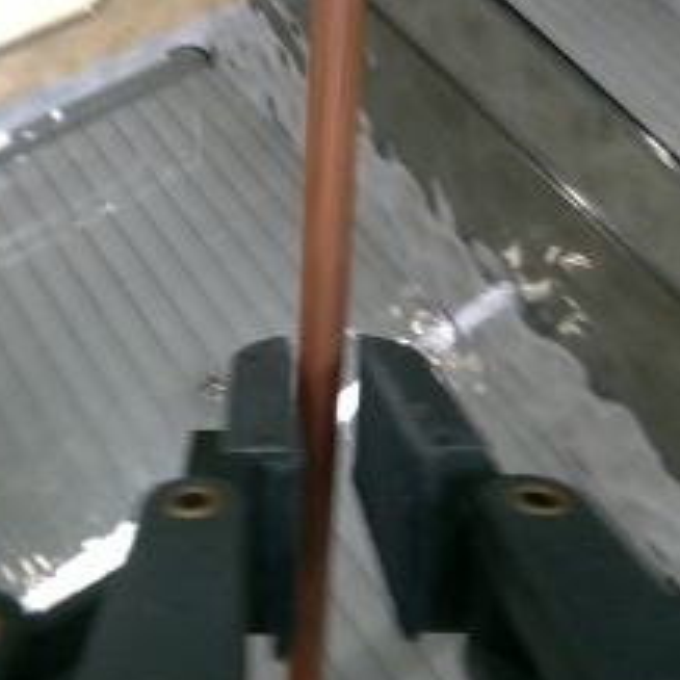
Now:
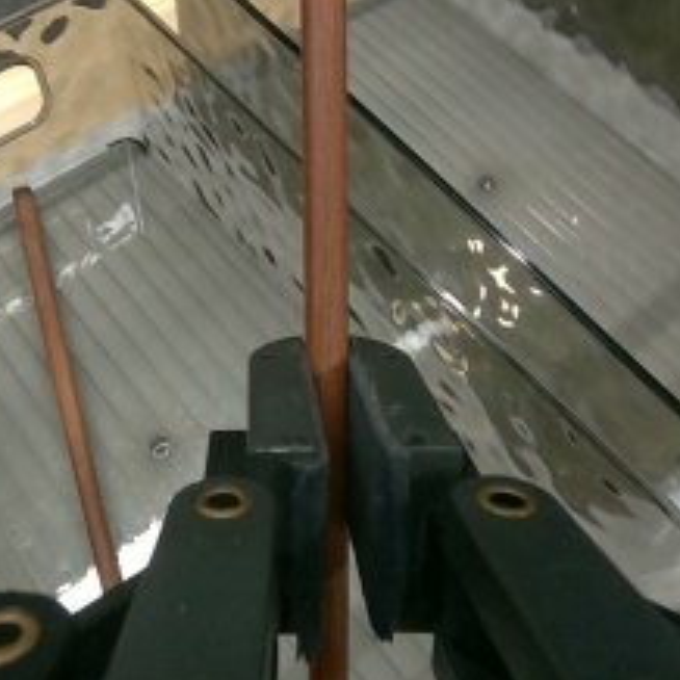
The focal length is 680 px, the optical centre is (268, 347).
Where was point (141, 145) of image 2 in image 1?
[207, 54]
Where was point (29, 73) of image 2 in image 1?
out of view
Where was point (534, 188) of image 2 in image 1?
[657, 131]
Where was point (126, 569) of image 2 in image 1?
hidden
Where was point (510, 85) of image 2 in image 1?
[629, 17]
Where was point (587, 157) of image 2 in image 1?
out of view
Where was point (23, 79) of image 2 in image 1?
out of view
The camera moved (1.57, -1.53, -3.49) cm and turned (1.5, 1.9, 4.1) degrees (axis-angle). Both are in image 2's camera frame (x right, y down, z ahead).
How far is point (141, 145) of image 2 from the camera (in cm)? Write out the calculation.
Match in image 1: (207, 54)
Lens distortion: small
With the camera's turn undone = (207, 54) rotated by (-1.5, -1.9, -4.1) degrees = (165, 80)
Disparity in y = 80 − 145 = -65 px
Pixels from centre = 80 − 347 = -267 px
Depth = (focal length × move down − pixels from centre × move ahead) ÷ disparity = (680 × (-1.53) − (-267) × (-3.49)) ÷ (-65) = (-1040.4 − 931.83) ÷ (-65) = -1972.23 ÷ (-65) = 30.3 cm
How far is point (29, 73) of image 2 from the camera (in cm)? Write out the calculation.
Match in image 1: out of view, so can't triangulate
Estimated depth ≈ 25.3 cm
